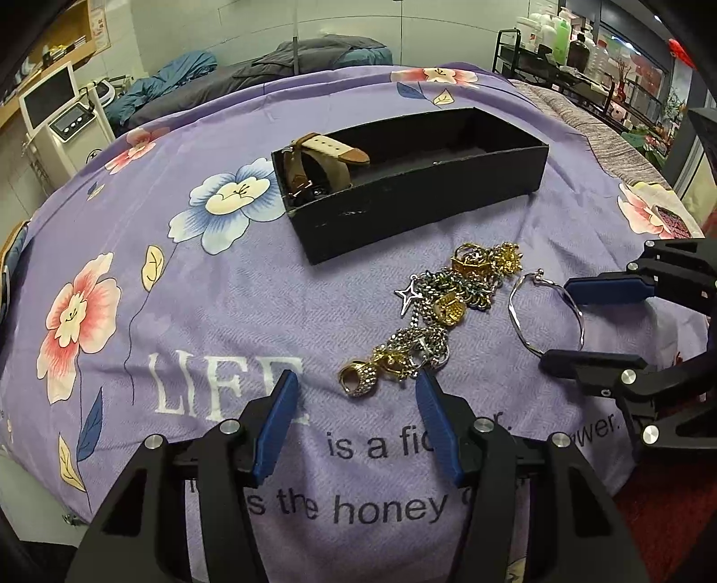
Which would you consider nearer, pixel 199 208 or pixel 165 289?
pixel 165 289

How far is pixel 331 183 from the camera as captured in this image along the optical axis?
6.33 inches

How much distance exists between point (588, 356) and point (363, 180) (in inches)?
7.80

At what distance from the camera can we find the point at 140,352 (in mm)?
130

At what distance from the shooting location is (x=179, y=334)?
135mm

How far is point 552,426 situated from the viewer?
0.10 metres

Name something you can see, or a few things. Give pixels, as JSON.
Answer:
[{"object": "tangled chains", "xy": [442, 309]}]

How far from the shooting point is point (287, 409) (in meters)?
0.10

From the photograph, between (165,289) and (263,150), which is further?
(263,150)

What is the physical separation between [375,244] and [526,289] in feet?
0.31

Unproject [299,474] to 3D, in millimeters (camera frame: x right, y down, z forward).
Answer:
(-25, 74, 100)

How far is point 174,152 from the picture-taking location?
12.46 inches

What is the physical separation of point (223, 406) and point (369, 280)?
0.335ft

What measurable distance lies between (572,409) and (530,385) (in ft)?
0.09

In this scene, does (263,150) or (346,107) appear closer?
(263,150)

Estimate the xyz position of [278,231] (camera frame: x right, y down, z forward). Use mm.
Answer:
(-57, -52, 188)

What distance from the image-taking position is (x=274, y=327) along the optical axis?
0.462 ft

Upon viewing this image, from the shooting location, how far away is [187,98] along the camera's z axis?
76.2 centimetres
